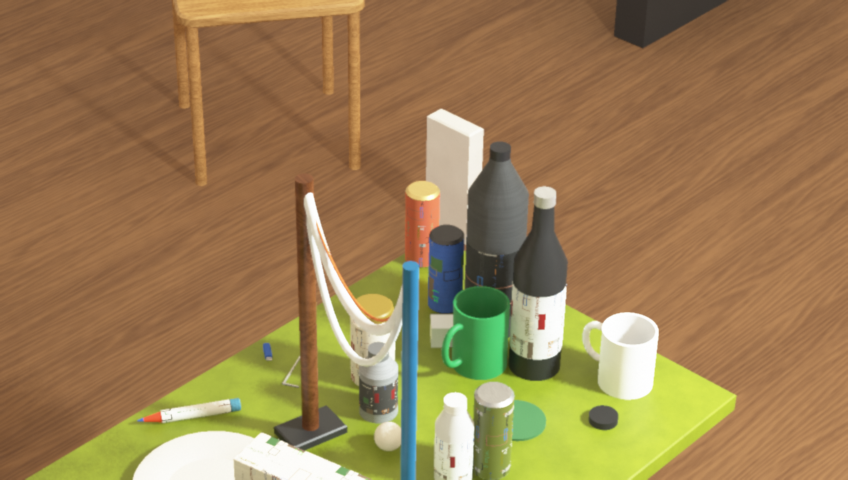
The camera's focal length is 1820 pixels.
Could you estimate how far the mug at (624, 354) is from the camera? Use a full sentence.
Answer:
From the lens, the mug at (624, 354) is about 2.56 m away.
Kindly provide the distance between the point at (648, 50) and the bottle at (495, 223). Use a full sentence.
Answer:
Between the point at (648, 50) and the bottle at (495, 223), the distance is 2.54 m.
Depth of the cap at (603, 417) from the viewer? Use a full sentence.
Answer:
The camera is separated from the cap at (603, 417) by 2.55 m.
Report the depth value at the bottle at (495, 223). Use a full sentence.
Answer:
From where the picture was taken, the bottle at (495, 223) is about 2.60 m away.
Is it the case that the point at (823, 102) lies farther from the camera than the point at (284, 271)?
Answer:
Yes
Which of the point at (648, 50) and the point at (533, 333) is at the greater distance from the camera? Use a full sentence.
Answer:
When the point at (648, 50) and the point at (533, 333) are compared by camera distance, the farther is the point at (648, 50).
